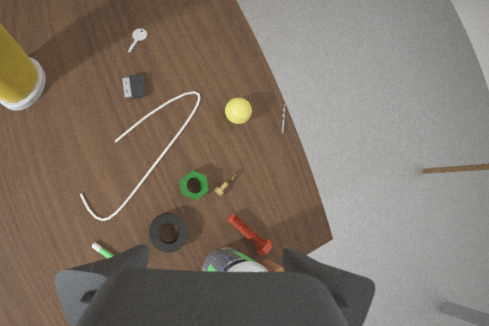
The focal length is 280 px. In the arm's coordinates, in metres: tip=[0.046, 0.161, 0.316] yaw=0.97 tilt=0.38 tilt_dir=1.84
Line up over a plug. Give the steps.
Plug: pixel (134, 86)
Where the gripper would land: (167, 213)
Gap right in the picture ≈ -0.061 m
Gap up in the picture ≈ 0.196 m
Picture right, in the arm's axes = (cos(yaw), sin(yaw)) = (cos(0.97), sin(0.97)) = (0.565, 0.825)
Picture up, in the arm's axes = (-sin(yaw), cos(yaw)) = (-0.825, 0.565)
Move = gap right · picture right + gap up · picture up = -0.061 · (0.565, 0.825) + 0.196 · (-0.825, 0.565) = (-0.196, 0.060) m
Target = tip + move = (0.046, 0.161) + (-0.196, 0.060) = (-0.150, 0.221) m
Length of the move = √((-0.196)² + 0.060²) = 0.205 m
Lined up before the move (within 0.02 m)? 0.205 ≥ 0.02, so no
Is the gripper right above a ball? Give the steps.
Ball: pixel (238, 110)
Where the gripper would land: (167, 213)
Gap right in the picture ≈ 0.098 m
Gap up in the picture ≈ 0.159 m
Picture right, in the arm's axes = (cos(yaw), sin(yaw)) = (cos(0.97), sin(0.97)) = (0.565, 0.825)
Picture up, in the arm's axes = (-sin(yaw), cos(yaw)) = (-0.825, 0.565)
Move = gap right · picture right + gap up · picture up = 0.098 · (0.565, 0.825) + 0.159 · (-0.825, 0.565) = (-0.076, 0.171) m
Target = tip + move = (0.046, 0.161) + (-0.076, 0.171) = (-0.030, 0.332) m
Length of the move = √((-0.076)² + 0.171²) = 0.187 m
Lined up (within 0.02 m)? 0.187 ≥ 0.02, so no
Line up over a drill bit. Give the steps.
Drill bit: pixel (283, 120)
Where the gripper would land: (167, 213)
Gap right in the picture ≈ 0.195 m
Gap up in the picture ≈ 0.164 m
Picture right, in the arm's axes = (cos(yaw), sin(yaw)) = (cos(0.97), sin(0.97)) = (0.565, 0.825)
Picture up, in the arm's axes = (-sin(yaw), cos(yaw)) = (-0.825, 0.565)
Move = gap right · picture right + gap up · picture up = 0.195 · (0.565, 0.825) + 0.164 · (-0.825, 0.565) = (-0.025, 0.254) m
Target = tip + move = (0.046, 0.161) + (-0.025, 0.254) = (0.021, 0.415) m
Length of the move = √((-0.025)² + 0.254²) = 0.255 m
Lined up before the move (within 0.02 m)? 0.255 ≥ 0.02, so no
